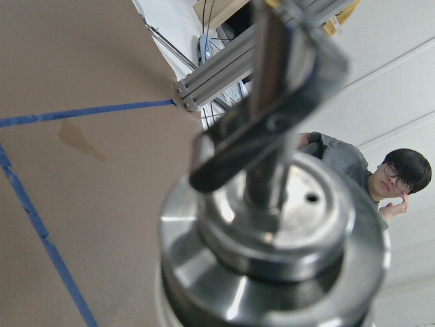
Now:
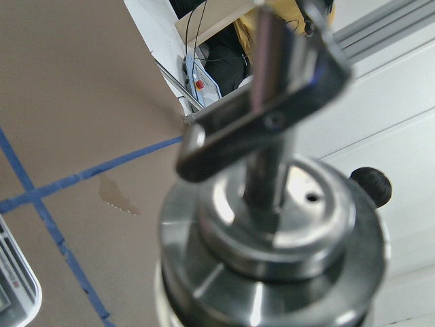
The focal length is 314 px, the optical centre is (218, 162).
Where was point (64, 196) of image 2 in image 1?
[18, 131]
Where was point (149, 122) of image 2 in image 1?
[131, 83]
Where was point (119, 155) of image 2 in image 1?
[90, 107]
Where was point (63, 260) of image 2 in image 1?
[7, 183]
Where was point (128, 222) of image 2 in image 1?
[89, 165]
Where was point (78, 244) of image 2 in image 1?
[26, 173]
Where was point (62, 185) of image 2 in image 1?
[18, 122]
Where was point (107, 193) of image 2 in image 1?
[68, 136]
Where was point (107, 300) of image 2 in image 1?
[51, 225]
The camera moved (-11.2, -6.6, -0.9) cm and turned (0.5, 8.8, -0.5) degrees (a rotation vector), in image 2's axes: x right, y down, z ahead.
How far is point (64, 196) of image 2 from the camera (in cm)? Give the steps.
Match in image 1: (18, 131)
Lens distortion: small
With the camera's turn undone = (18, 131) rotated by (-0.5, -8.8, 0.5) degrees = (-57, 128)
Disparity in x = -57 − 64 = -121 px
Pixels from centre = -57 − 218 = -275 px
Depth = (focal length × move right − pixels from centre × move ahead) ÷ disparity = (314 × (-11.2) − (-275) × (-0.9)) ÷ (-121) = (-3516.8 − 247.5) ÷ (-121) = -3764.3 ÷ (-121) = 31.1 cm
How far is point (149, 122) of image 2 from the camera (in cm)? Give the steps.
Match in image 1: (131, 83)
Lens distortion: small
With the camera's turn undone = (131, 83) rotated by (-0.5, -8.8, 0.5) degrees = (77, 80)
Disparity in x = 77 − 149 = -72 px
Pixels from centre = 77 − 218 = -141 px
Depth = (focal length × move right − pixels from centre × move ahead) ÷ disparity = (314 × (-11.2) − (-141) × (-0.9)) ÷ (-72) = (-3516.8 − 126.9) ÷ (-72) = -3643.7 ÷ (-72) = 50.6 cm
